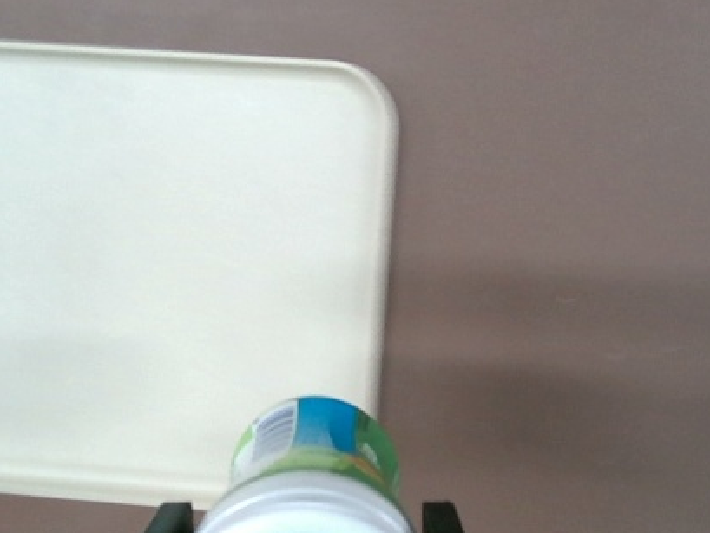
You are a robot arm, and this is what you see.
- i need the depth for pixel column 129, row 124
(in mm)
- 374mm
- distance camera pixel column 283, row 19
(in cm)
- 36.3cm
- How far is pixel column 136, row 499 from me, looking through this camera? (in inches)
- 16.4in
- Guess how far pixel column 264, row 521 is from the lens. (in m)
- 0.128m
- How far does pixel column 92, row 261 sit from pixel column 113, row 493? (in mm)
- 150mm
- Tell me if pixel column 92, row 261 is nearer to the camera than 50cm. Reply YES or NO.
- YES
